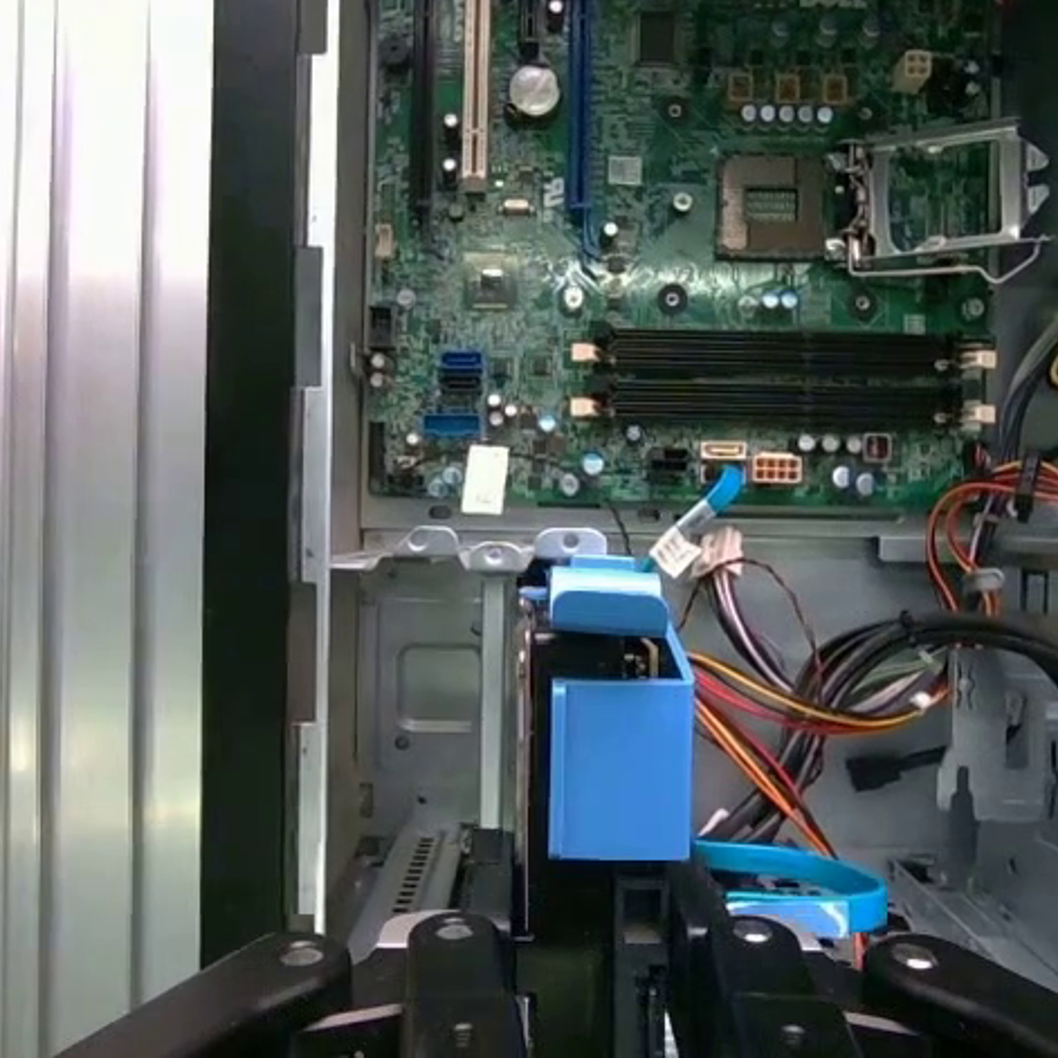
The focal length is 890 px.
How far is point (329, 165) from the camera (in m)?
0.20
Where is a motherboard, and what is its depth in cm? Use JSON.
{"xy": [686, 216], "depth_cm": 34.9}
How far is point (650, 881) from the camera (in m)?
0.12
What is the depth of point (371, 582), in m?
0.37
